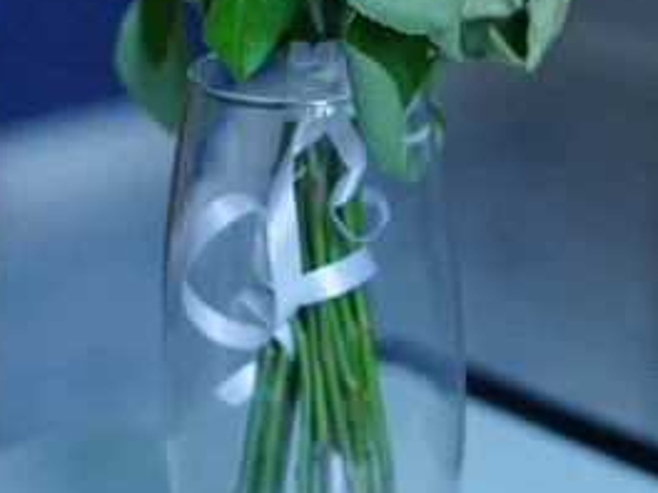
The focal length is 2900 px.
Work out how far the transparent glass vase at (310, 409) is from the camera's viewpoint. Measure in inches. It's roughly 41.6 inches from the lens.
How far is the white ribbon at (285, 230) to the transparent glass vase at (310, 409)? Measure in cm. Around 6.7 centimetres, point to point.
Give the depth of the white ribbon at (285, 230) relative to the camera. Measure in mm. Maybe 1048 millimetres.
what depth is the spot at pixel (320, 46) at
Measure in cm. Around 105.5 centimetres.
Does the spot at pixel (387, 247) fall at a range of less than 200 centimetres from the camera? yep
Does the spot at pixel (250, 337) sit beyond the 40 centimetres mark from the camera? yep
